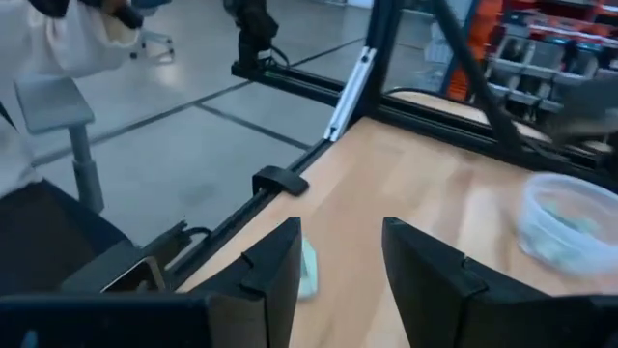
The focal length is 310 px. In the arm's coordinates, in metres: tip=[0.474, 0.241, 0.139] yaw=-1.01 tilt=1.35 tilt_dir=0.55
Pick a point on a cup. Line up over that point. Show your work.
Cup: at (308, 271)
Going straight down, the gripper lands: below the picture
Error right in the picture ≈ -0.001 m
Error up in the picture ≈ 0.089 m
Picture right, in the arm's axes = (cos(yaw), sin(yaw)) = (cos(-1.01), sin(-1.01)) = (0.532, -0.847)
Picture up, in the arm's axes = (-sin(yaw), cos(yaw)) = (0.847, 0.532)
Move = error right · picture right + error up · picture up = -0.001 · (0.532, -0.847) + 0.089 · (0.847, 0.532) = (0.075, 0.048) m
Target = tip + move = (0.474, 0.241) + (0.075, 0.048) = (0.549, 0.289) m
Distance to move = √(0.075² + 0.048²) = 0.089 m
Lined up before the move (within 0.02 m)? 0.089 ≥ 0.02, so no
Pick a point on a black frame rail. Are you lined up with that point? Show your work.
Black frame rail: at (236, 214)
Going straight down, the gripper lands: below the picture
Error right in the picture ≈ -0.073 m
Error up in the picture ≈ 0.154 m
Picture right, in the arm's axes = (cos(yaw), sin(yaw)) = (cos(-1.01), sin(-1.01)) = (0.532, -0.847)
Picture up, in the arm's axes = (-sin(yaw), cos(yaw)) = (0.847, 0.532)
Move = error right · picture right + error up · picture up = -0.073 · (0.532, -0.847) + 0.154 · (0.847, 0.532) = (0.092, 0.144) m
Target = tip + move = (0.474, 0.241) + (0.092, 0.144) = (0.566, 0.385) m
Distance to move = √(0.092² + 0.144²) = 0.171 m
Lined up (within 0.02 m)? 0.171 ≥ 0.02, so no
